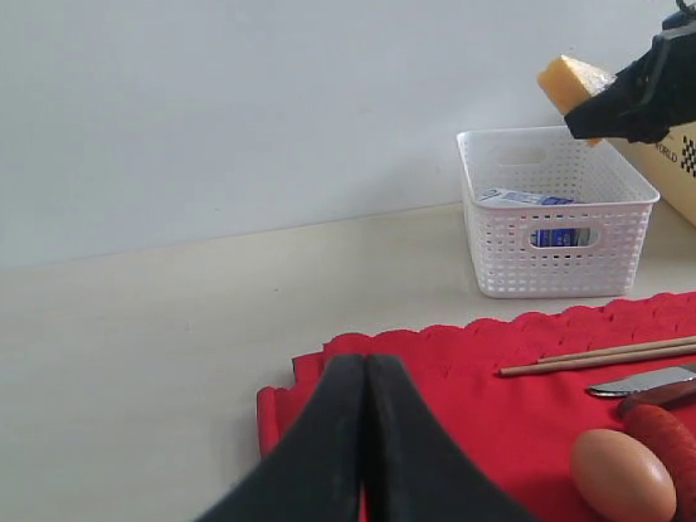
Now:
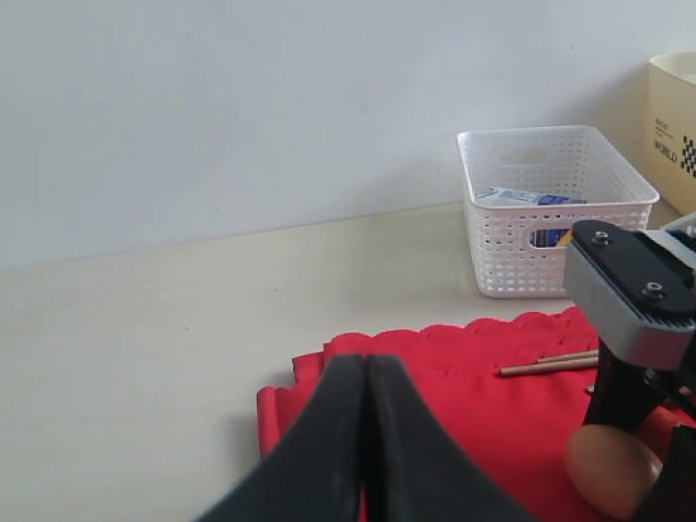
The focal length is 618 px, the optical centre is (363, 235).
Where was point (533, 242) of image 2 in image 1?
[533, 242]
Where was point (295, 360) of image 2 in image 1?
[294, 360]
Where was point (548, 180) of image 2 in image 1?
[547, 180]
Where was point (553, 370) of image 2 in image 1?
[553, 370]
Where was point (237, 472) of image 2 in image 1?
[236, 473]
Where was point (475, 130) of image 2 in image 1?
[474, 130]
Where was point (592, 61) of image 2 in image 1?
[591, 61]
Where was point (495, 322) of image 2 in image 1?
[495, 322]
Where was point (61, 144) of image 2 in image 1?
[59, 144]
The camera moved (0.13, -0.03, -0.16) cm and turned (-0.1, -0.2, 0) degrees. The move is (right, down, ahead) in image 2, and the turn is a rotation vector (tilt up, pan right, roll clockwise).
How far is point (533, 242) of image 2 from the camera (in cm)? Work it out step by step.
Match in image 1: (533, 242)
Lens distortion: small
Without the rotation = (533, 242) rotated by (0.1, 0.2, 0) degrees = (535, 241)
Disparity in x = 535 - 533 = 2 px, too small to triangulate
Estimated depth ≈ 52.1 cm
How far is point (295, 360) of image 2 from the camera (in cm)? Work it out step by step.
Match in image 1: (294, 360)
Lens distortion: small
Without the rotation = (294, 360) rotated by (0.1, 0.2, 0) degrees = (296, 359)
Disparity in x = 296 - 295 = 1 px, too small to triangulate
Estimated depth ≈ 46.7 cm
